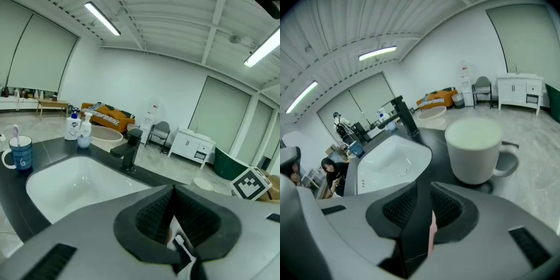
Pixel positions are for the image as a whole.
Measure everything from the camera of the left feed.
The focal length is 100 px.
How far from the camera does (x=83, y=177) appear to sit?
468mm

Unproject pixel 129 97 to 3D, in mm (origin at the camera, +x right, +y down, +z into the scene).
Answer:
(-401, -1408, 3448)

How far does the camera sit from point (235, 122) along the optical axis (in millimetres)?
2355

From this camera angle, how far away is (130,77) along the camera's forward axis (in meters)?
3.32

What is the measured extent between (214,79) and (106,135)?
10.884 feet

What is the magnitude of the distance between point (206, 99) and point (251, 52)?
5.872ft

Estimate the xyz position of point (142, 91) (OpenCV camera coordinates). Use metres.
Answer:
(0.024, -1.539, 3.236)

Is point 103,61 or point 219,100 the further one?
point 103,61

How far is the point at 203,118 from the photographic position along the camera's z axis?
2742 mm

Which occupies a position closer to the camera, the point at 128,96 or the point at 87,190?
the point at 87,190

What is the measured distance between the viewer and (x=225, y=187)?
175.8 centimetres

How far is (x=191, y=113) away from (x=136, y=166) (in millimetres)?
2853

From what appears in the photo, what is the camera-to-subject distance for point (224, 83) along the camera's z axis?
2235mm

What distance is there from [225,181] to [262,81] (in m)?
3.07

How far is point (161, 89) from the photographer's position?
297.7 centimetres

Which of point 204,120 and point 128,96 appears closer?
point 204,120

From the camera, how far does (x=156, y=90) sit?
120.09 inches
